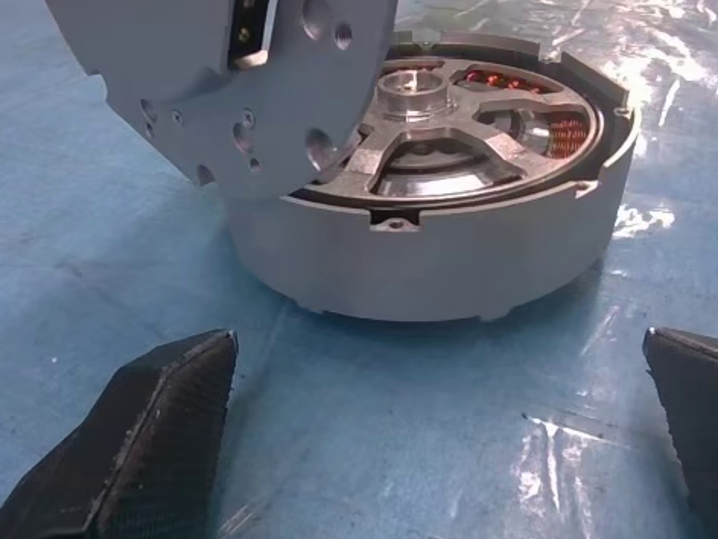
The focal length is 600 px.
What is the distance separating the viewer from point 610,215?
119 mm

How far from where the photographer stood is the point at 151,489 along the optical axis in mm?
68

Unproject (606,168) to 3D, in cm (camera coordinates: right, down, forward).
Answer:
(4.5, -1.8, 10.8)

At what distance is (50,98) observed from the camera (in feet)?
0.77

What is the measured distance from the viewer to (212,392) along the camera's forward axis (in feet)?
0.31

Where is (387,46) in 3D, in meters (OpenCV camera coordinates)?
(0.003, -0.026, 0.070)

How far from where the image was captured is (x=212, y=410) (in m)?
0.09

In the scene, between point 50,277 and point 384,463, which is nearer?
point 384,463

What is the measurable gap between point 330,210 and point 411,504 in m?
0.05

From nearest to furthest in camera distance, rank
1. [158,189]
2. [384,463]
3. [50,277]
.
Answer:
[384,463]
[50,277]
[158,189]

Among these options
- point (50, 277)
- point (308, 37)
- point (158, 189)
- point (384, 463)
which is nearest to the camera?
point (308, 37)

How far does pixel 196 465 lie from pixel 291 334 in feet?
0.14

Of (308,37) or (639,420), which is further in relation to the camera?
(639,420)

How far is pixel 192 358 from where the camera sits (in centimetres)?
8.8

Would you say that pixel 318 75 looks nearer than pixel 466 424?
Yes

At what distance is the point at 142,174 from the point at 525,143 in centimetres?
11.5

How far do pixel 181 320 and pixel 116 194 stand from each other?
2.49 inches

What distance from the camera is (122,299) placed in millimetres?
137

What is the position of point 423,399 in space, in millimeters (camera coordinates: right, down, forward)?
(12, 24, 110)

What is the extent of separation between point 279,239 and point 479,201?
3.6 centimetres

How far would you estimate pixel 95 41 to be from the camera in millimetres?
99

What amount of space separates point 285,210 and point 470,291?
36mm

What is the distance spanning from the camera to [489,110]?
5.28 inches
